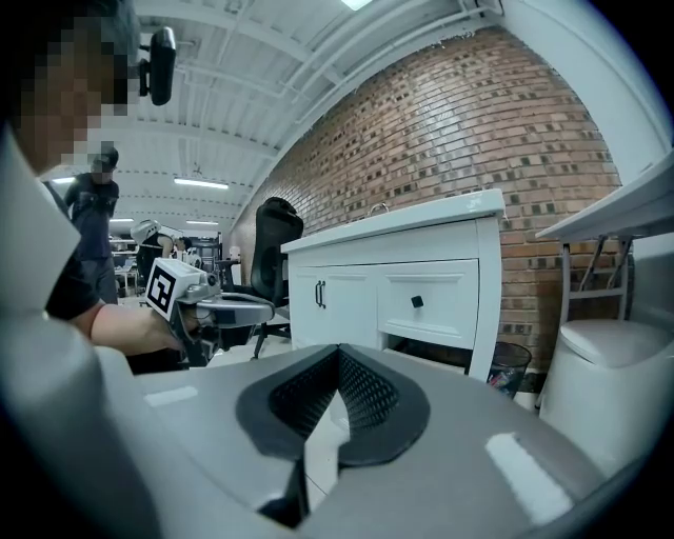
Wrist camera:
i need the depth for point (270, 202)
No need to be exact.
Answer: approximately 1058 millimeters
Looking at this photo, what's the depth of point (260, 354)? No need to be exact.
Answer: approximately 1066 millimeters
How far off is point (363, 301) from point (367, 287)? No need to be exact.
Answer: approximately 52 millimeters
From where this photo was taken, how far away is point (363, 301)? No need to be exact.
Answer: approximately 544 millimeters
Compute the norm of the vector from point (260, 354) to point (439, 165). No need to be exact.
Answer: approximately 1704 millimeters
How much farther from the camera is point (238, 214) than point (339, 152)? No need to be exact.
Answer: approximately 2879 millimeters
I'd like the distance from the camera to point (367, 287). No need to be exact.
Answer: approximately 532 millimeters
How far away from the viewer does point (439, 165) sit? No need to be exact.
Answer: approximately 671 millimeters
